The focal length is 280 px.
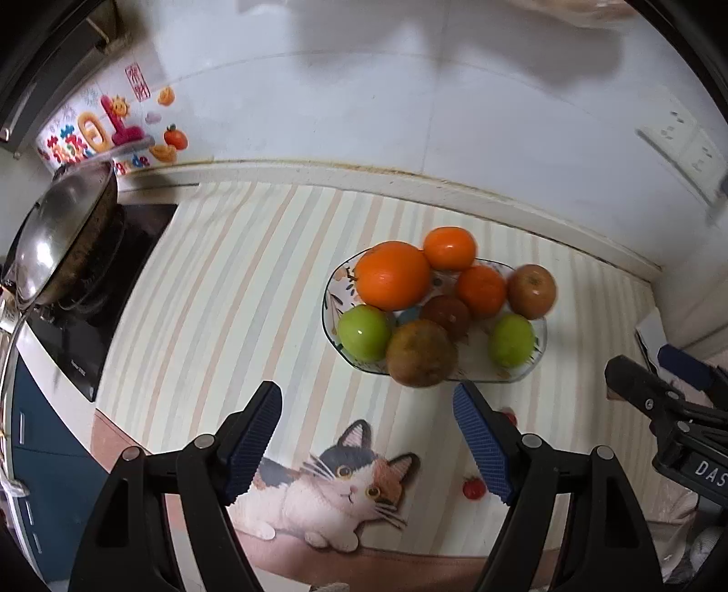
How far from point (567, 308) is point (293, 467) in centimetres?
43.0

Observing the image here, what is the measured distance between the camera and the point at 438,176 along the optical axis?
0.373 m

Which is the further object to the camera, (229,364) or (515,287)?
(229,364)

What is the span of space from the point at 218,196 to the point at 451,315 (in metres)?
0.440

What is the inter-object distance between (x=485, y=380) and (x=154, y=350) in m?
0.446

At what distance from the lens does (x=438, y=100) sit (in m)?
0.257

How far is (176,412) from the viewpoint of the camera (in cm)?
28.7

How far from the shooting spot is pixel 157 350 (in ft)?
1.048

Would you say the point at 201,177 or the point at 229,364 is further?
the point at 201,177

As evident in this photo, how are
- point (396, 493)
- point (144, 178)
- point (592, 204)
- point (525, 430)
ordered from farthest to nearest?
point (144, 178) > point (592, 204) > point (525, 430) > point (396, 493)

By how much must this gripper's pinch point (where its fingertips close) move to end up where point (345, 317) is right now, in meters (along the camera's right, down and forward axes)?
(-0.020, -0.026, 0.145)

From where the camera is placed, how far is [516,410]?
11.40 inches

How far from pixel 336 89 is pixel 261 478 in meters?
0.476

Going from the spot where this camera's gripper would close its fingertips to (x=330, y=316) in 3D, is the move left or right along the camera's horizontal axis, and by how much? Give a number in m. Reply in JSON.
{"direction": "left", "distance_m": 0.039}

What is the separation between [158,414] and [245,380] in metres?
0.151

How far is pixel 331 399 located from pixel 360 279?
0.137 m

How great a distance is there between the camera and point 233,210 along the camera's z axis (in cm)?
41.3

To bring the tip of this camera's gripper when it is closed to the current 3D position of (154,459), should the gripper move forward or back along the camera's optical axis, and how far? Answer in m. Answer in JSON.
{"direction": "back", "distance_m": 0.072}

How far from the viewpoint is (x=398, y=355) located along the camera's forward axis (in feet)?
0.794

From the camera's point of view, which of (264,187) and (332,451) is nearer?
(332,451)

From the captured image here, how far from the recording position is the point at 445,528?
0.236m

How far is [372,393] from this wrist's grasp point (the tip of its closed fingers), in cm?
18.3

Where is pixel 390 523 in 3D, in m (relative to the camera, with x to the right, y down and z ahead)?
(0.028, 0.237, 0.242)

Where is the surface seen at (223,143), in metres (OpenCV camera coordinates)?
(-0.242, -0.282, 0.371)

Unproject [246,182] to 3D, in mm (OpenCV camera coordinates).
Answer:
(-217, -229, 439)

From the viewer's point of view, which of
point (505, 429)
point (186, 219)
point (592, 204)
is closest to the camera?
point (505, 429)

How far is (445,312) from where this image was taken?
0.902 feet
